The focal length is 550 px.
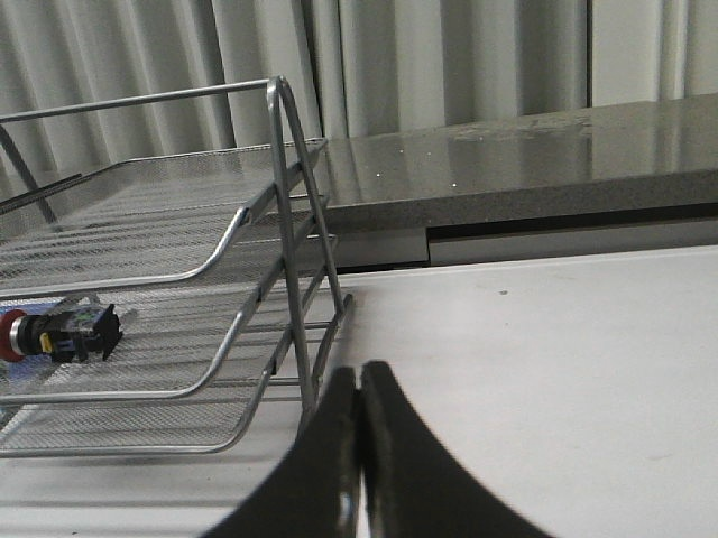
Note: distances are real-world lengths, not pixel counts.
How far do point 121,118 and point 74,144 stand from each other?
16.0 cm

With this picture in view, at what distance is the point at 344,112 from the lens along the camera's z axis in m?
1.293

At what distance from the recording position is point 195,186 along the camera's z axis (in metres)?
0.639

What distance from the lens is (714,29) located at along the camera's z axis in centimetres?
111.5

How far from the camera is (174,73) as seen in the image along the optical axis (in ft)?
4.395

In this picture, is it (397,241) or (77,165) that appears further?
(77,165)

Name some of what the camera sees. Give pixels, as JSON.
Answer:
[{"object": "rack", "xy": [169, 291]}]

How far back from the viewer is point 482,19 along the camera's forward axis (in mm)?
1207

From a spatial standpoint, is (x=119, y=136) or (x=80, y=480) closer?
(x=80, y=480)

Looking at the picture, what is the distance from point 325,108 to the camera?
1295mm

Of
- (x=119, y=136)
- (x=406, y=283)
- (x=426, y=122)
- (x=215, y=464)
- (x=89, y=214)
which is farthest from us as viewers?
(x=119, y=136)

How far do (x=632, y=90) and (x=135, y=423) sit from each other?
1.151 meters

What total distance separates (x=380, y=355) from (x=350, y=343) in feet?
0.134

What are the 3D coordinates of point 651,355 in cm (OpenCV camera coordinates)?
(25.0, 8.4, 47.1)

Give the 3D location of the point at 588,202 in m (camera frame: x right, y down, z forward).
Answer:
(0.272, -0.063, 0.649)

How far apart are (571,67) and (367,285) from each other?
78.5 centimetres

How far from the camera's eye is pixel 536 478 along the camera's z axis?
363 millimetres

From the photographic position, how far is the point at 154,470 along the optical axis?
16.59 inches
